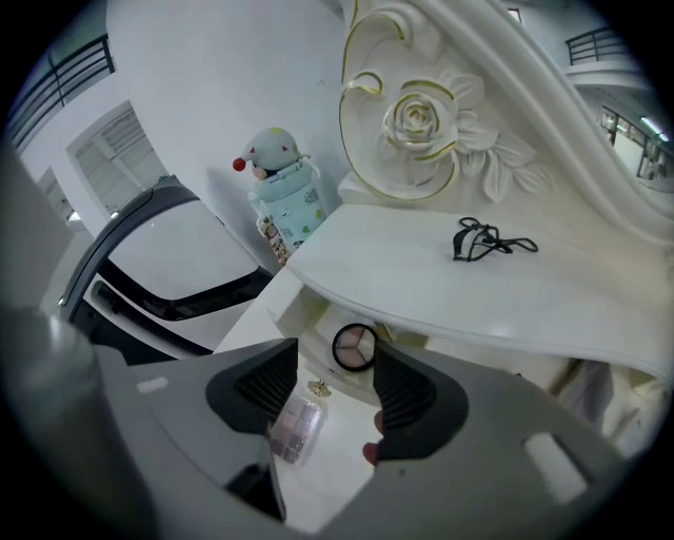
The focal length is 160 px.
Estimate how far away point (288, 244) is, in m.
0.26
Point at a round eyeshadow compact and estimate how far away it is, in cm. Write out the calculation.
Pixel: (354, 342)
Opposite edges: (349, 370), (358, 324)
Apparent size = sqrt((358 - 349)**2 + (370 - 324)**2) = 47 px
True size ~ 4.9 cm
Depth = focal length * true size / apparent size = 160 * 4.9 / 47 = 16.7 cm
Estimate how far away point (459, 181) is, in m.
0.12
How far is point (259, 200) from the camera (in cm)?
19.4
